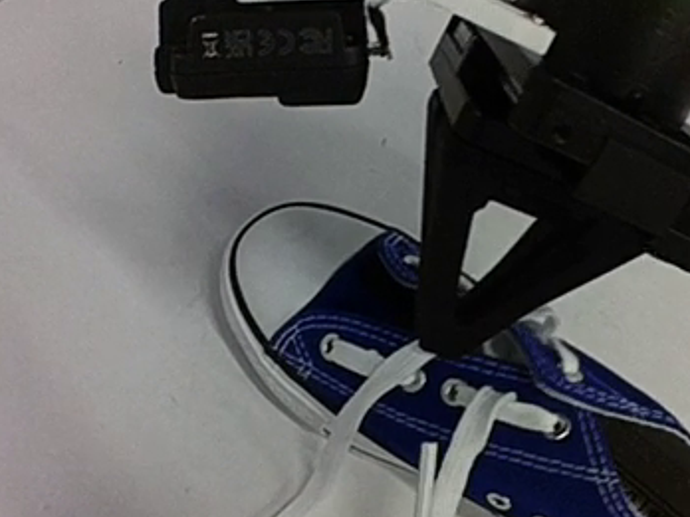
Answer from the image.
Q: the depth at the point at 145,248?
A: Its depth is about 32.5 centimeters.
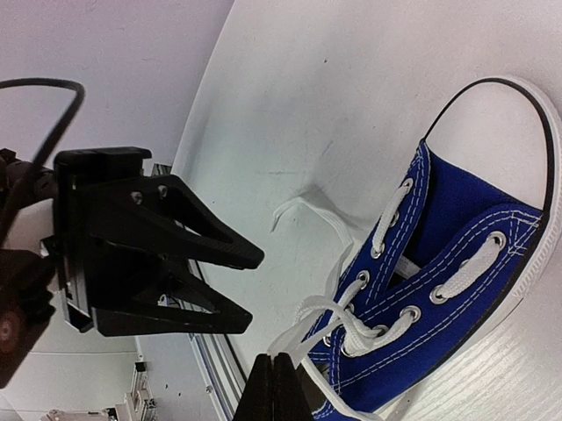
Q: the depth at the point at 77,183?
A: Its depth is about 12.1 centimeters.
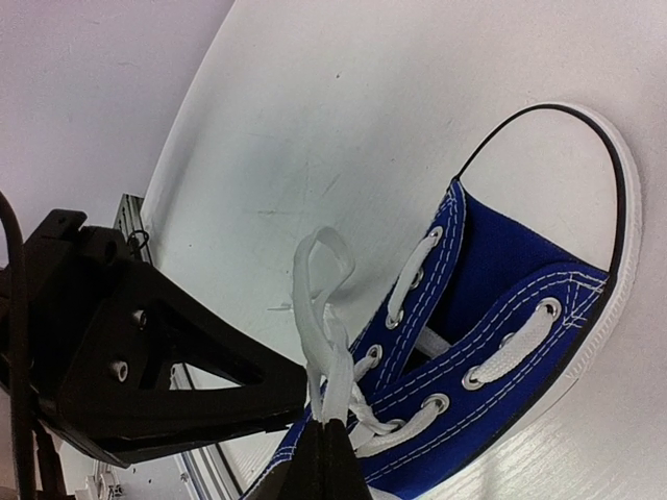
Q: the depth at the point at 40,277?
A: Its depth is about 9.2 centimeters.
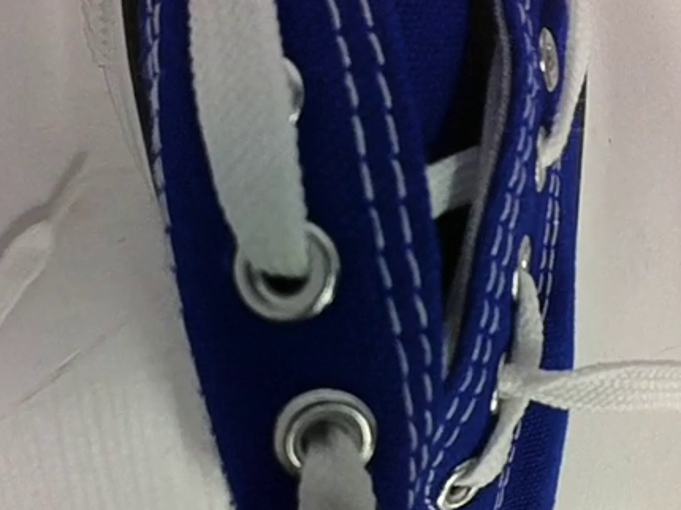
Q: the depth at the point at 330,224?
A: Its depth is about 6.5 centimeters.
